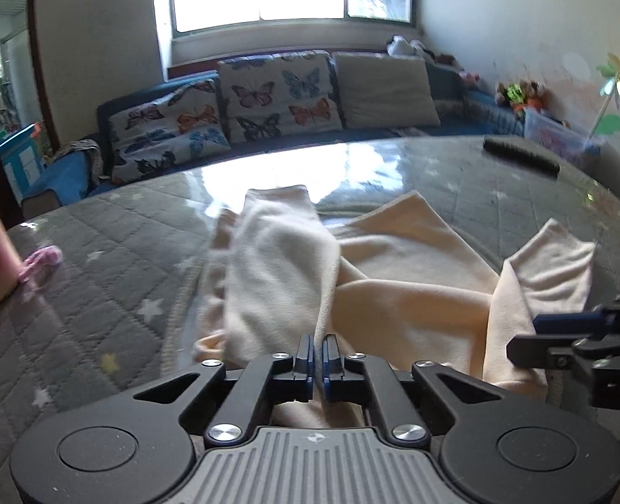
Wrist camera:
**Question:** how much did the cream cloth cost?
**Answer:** there's no way to tell its price from the photo.

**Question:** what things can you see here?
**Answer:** a cream cloth, a quilted table cover, a black gripper, a blue sofa, cushions, a window, a dark elongated object and a clear plastic bin.

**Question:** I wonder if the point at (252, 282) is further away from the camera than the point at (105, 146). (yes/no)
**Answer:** No

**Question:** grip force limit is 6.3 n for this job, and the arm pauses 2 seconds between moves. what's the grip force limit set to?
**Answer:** it's set to 6.3 n.

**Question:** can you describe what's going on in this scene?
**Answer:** a black gripper is reaching over a table with a grey, star-patterned quilted cover, and a crumpled cream cloth lies in front of it. behind the table there's a blue sofa with cushions, some with butterflies on them, under a bright window. part of another dark gripper or arm pokes in from the right.

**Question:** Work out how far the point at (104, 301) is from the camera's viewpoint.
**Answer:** About 24.8 centimetres from the camera.

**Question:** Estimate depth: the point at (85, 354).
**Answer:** It's about 20.2 centimetres away.

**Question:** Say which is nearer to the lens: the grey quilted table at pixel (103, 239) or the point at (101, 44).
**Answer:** Closer: the grey quilted table at pixel (103, 239)

